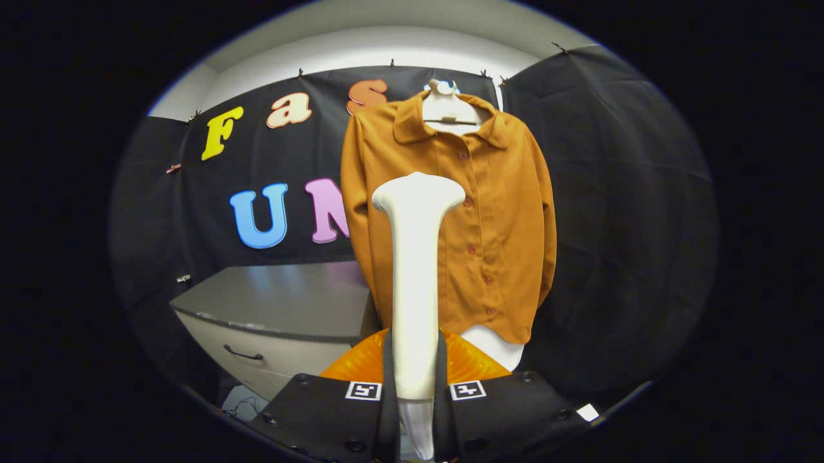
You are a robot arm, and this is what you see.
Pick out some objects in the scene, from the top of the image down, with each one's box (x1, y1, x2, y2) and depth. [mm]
- white mannequin torso: [422, 79, 524, 371]; 360 mm
- orange letter s: [346, 79, 388, 114]; 762 mm
- brown button-up shirt: [341, 91, 557, 343]; 398 mm
- blue letter U: [229, 183, 288, 249]; 694 mm

